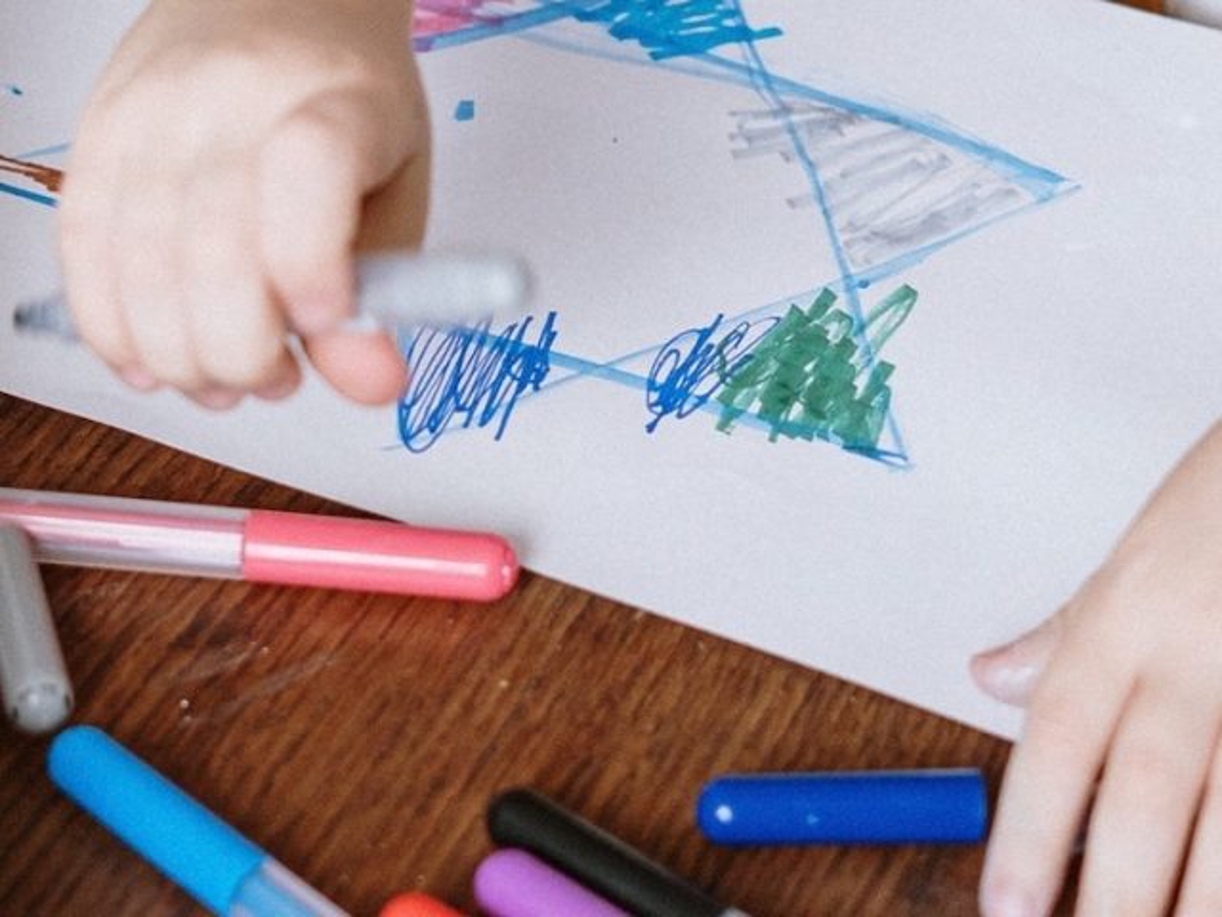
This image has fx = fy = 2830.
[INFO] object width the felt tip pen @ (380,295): 14 millimeters
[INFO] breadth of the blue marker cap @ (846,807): 13 millimeters
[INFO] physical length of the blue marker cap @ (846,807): 57 millimeters
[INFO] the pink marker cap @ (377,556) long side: 58 millimeters
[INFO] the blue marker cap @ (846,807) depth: 552 millimeters
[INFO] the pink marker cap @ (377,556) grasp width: 15 millimeters
